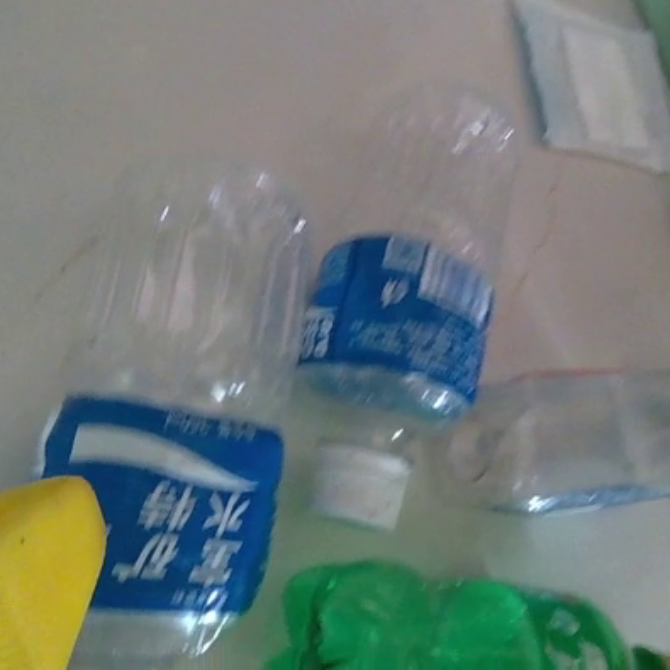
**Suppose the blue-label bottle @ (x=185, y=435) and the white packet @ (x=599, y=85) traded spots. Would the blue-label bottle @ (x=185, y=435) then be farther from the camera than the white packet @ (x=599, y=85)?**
yes

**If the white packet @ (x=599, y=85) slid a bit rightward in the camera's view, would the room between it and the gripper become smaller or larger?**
larger

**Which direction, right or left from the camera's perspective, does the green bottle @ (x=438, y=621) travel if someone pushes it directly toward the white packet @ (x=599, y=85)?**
right

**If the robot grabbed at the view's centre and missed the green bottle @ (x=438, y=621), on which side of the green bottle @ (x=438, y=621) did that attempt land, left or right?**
left

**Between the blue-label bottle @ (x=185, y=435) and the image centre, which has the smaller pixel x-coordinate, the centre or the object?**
the object

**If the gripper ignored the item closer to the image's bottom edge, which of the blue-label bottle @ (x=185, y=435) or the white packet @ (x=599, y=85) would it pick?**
the white packet

